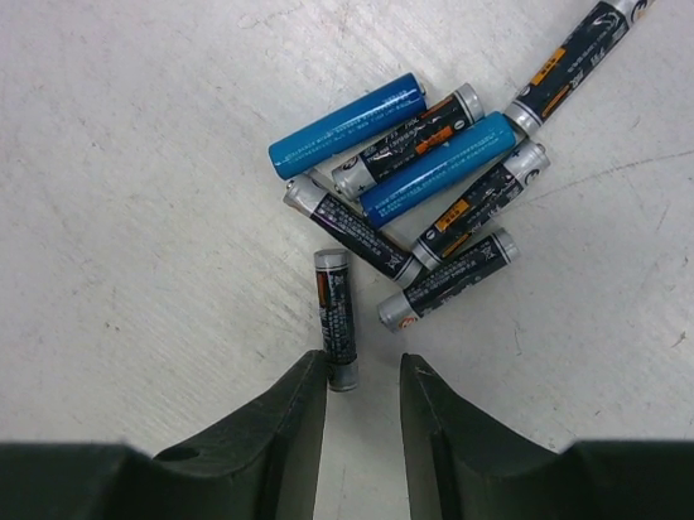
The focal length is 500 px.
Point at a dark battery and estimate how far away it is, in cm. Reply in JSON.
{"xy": [495, 253], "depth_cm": 13.3}
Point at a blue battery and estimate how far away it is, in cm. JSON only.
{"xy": [396, 101], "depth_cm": 12.4}
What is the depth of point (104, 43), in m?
0.135
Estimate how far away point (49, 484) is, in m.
0.032
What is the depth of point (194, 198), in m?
0.145
